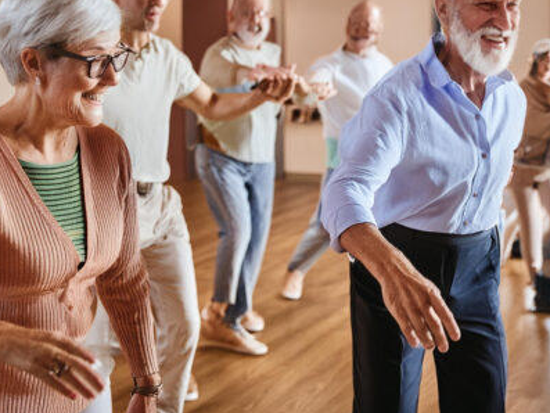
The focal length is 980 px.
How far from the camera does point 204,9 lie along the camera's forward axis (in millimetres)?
11250

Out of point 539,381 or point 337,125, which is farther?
point 337,125

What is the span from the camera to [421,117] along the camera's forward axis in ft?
6.74

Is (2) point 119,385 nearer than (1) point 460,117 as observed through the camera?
No

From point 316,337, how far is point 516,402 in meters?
1.23

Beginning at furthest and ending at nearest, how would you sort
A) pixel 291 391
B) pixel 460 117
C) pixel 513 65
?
pixel 513 65 → pixel 291 391 → pixel 460 117

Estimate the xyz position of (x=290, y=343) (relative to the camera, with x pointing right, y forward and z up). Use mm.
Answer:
(73, 4701, -654)

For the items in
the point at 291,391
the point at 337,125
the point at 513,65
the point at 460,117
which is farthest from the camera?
the point at 513,65

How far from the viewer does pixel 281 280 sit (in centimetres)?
613

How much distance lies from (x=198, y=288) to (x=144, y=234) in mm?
2859

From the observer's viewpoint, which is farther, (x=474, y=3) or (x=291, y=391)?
(x=291, y=391)

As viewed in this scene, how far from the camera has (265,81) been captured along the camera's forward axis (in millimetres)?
2929

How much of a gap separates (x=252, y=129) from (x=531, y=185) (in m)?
1.84

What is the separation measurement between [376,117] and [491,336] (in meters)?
0.58

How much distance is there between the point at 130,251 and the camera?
192 centimetres

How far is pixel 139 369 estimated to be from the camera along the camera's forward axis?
1.97m

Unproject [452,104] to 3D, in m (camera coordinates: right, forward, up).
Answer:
(0.38, 2.09, 0.22)

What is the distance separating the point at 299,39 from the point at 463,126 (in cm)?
922

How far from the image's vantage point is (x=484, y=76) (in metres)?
2.24

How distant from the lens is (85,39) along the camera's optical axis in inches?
65.8

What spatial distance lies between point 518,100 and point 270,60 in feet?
8.71

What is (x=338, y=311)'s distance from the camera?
533 centimetres

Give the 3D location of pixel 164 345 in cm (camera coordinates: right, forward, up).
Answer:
(-35, 311, -44)
